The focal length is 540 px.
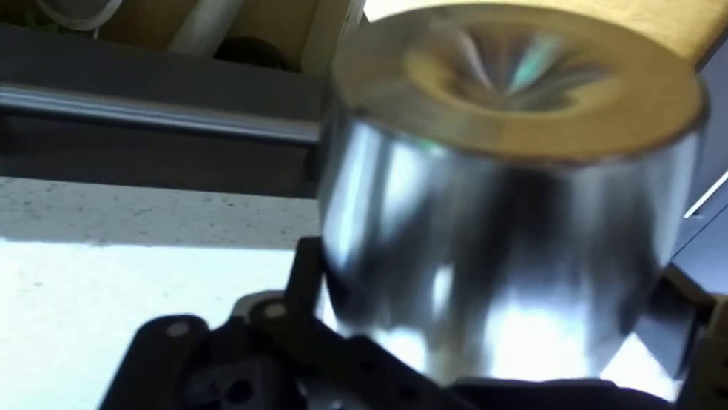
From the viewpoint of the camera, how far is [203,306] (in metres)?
0.267

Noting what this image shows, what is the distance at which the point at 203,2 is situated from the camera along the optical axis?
41.8 cm

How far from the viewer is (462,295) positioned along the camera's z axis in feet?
0.372

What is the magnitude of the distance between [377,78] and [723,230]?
1660 millimetres

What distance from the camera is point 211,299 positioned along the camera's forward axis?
0.867ft

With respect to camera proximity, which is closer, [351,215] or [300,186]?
[351,215]

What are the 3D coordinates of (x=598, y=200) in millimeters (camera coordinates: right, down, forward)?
(44, -1, 102)

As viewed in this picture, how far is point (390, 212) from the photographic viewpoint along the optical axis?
11.2 centimetres

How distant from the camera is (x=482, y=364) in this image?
0.121m

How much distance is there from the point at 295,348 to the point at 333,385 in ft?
0.047

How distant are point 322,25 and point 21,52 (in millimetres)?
215

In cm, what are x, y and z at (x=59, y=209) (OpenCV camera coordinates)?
(-12.7, 0.2, 22.7)

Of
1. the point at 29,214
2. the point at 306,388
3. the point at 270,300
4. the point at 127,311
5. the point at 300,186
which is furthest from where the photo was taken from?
the point at 300,186

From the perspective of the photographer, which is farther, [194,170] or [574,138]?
[194,170]

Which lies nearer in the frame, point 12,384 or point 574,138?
point 574,138

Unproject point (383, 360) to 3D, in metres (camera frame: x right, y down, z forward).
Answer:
(0.003, 0.026, 0.092)

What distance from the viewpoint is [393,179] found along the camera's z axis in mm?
109

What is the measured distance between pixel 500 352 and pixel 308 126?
0.708ft

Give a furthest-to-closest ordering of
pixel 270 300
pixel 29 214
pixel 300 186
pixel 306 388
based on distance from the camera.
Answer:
pixel 300 186, pixel 29 214, pixel 270 300, pixel 306 388

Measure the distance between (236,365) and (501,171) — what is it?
0.216ft

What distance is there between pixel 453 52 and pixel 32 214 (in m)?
0.184

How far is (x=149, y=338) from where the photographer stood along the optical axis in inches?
4.11

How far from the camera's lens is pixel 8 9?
37.7 cm
